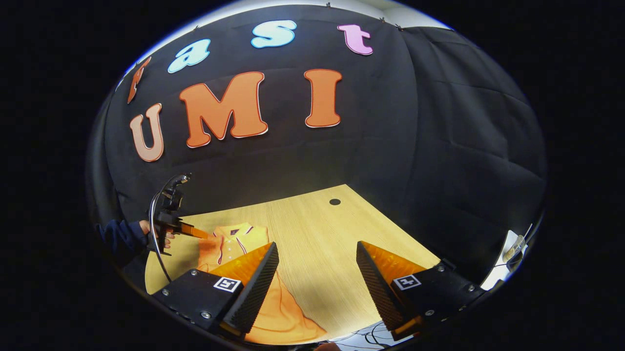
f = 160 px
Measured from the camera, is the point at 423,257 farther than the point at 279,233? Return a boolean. false
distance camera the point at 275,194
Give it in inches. 30.4 inches
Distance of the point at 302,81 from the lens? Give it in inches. 20.9 inches
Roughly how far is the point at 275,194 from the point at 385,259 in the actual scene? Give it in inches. 28.2 inches
